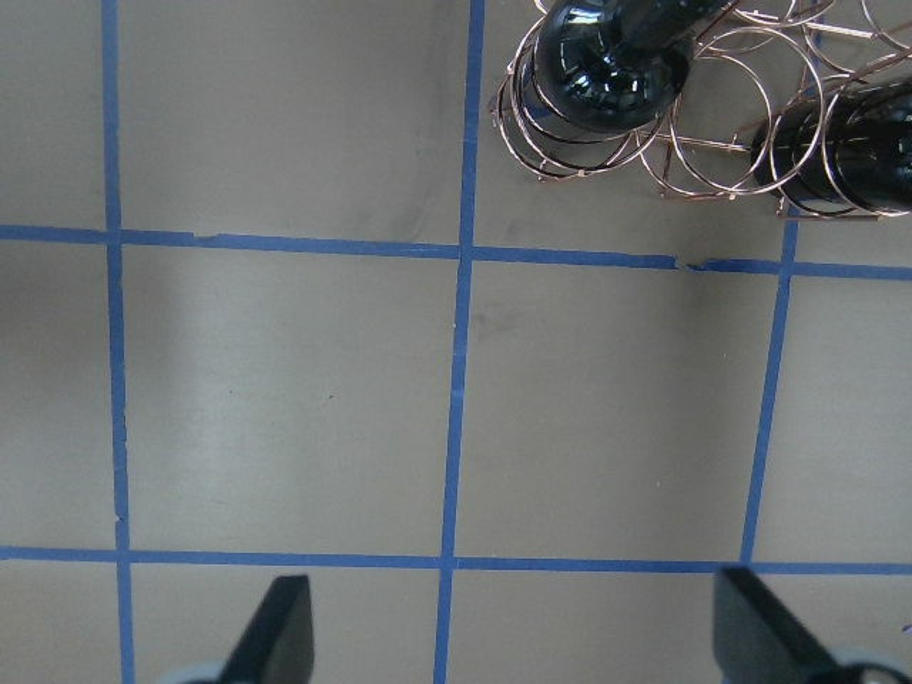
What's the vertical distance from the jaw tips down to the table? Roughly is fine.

I'd estimate 33 cm.

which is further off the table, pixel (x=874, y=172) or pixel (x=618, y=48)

Pixel (x=618, y=48) is higher.

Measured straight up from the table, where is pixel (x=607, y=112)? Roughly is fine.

Its height is 16 cm.

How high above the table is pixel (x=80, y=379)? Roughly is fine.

It's 0 cm up.

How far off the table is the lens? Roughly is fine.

The camera is at 47 cm.

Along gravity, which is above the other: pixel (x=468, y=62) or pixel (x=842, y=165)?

It's pixel (x=842, y=165).

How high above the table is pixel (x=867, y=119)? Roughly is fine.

Its height is 13 cm.

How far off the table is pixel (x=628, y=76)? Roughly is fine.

Its height is 18 cm.

